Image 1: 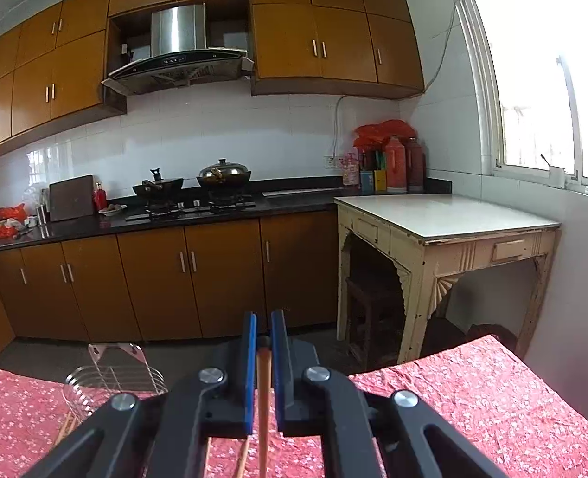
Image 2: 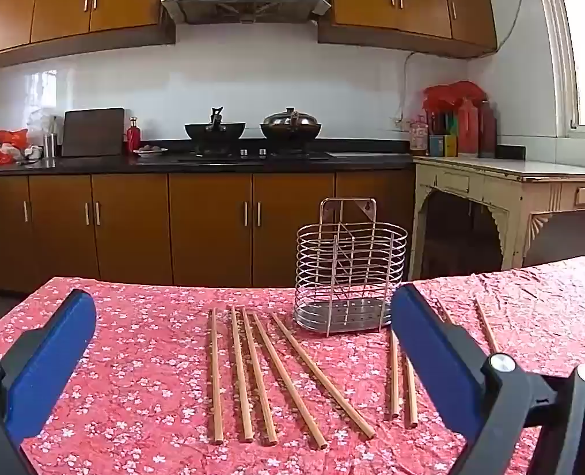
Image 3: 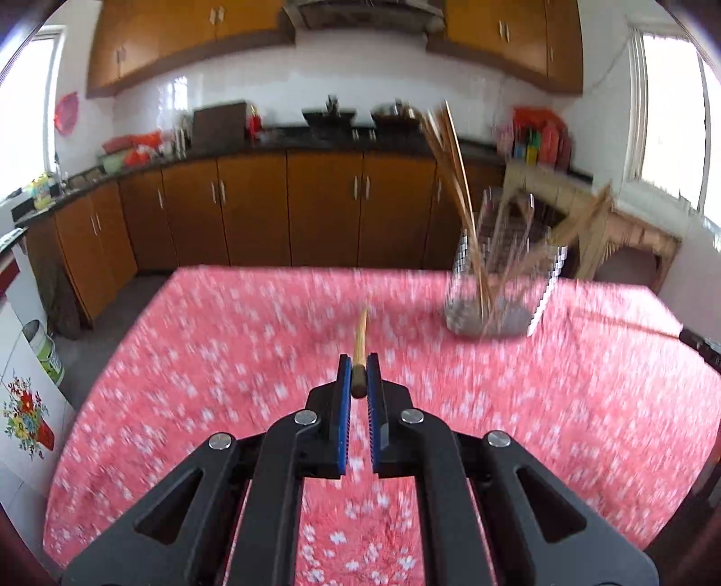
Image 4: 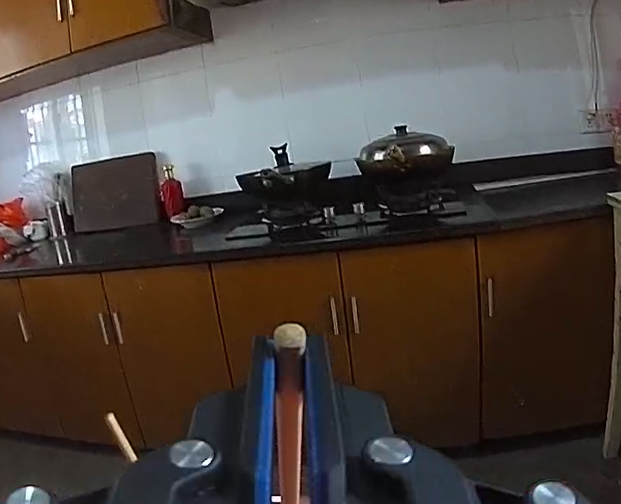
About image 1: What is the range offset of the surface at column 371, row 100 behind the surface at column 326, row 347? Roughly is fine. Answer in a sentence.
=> The distance from the camera to the surface at column 371, row 100 minus the distance to the surface at column 326, row 347 comes out to 42 centimetres.
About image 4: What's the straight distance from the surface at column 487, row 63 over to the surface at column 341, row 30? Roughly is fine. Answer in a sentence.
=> From the surface at column 487, row 63 to the surface at column 341, row 30 it is 55 centimetres.
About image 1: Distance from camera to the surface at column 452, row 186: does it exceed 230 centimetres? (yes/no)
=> No
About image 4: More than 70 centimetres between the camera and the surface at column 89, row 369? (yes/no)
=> Yes
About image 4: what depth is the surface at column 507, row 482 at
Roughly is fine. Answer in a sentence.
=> Measured from the camera, the surface at column 507, row 482 is 136 centimetres away.
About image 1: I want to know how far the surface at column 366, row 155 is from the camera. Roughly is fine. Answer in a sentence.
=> The distance from the camera to the surface at column 366, row 155 is 187 centimetres.
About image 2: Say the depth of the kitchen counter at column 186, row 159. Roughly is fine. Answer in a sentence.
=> The kitchen counter at column 186, row 159 appears at a camera distance of 163 centimetres.
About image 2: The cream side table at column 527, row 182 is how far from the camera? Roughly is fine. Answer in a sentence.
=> The range from the camera to the cream side table at column 527, row 182 is 86 centimetres.
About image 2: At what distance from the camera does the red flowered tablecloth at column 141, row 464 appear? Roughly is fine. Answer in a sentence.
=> The red flowered tablecloth at column 141, row 464 appears at a camera distance of 23 centimetres.
